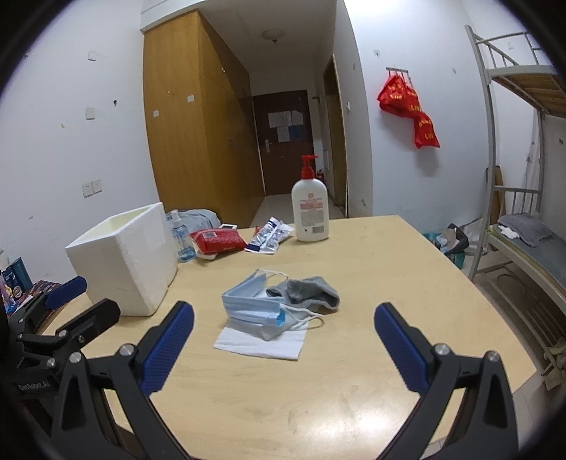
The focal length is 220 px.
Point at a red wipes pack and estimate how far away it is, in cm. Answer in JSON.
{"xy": [211, 241], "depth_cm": 47.0}
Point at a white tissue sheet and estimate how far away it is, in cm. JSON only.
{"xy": [238, 337], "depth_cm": 26.9}
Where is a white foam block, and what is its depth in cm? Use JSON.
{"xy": [126, 257], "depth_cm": 27.5}
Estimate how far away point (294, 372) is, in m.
0.21
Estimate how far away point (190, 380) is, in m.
0.21
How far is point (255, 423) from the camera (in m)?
0.16
